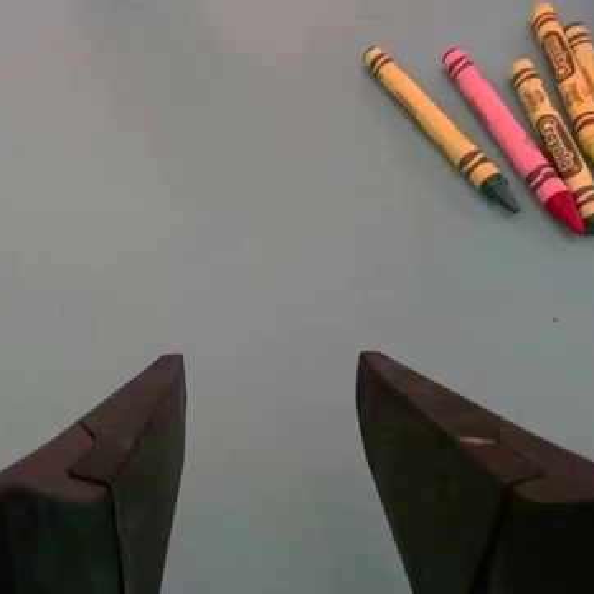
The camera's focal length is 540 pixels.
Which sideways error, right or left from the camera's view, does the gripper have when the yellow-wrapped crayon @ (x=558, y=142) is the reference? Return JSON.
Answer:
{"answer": "left"}
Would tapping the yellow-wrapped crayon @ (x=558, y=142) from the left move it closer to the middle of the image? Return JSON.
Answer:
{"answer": "no"}
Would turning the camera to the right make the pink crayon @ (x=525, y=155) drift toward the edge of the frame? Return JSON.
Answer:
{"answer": "no"}
